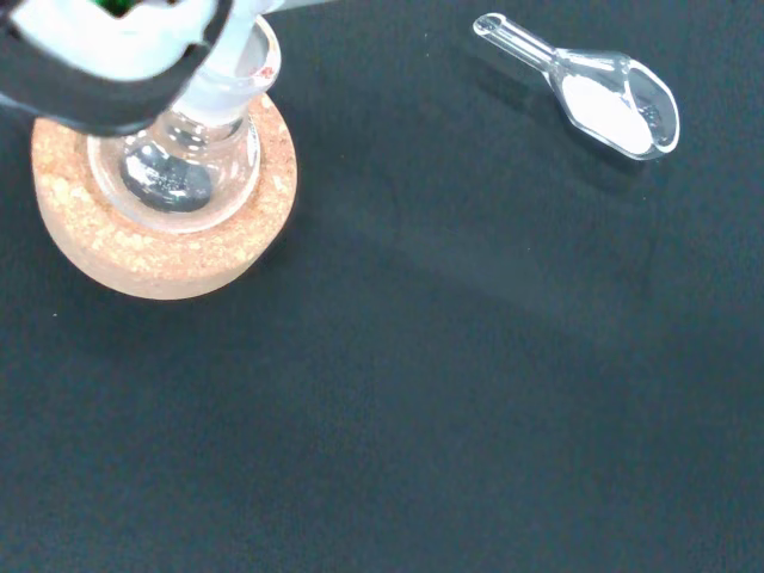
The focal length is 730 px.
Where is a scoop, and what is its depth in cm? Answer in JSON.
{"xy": [591, 85], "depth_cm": 32.3}
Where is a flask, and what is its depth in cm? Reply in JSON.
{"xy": [179, 174], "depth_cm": 21.5}
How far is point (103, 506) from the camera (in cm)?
22.3
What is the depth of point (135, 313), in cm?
23.9
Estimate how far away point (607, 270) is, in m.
0.319
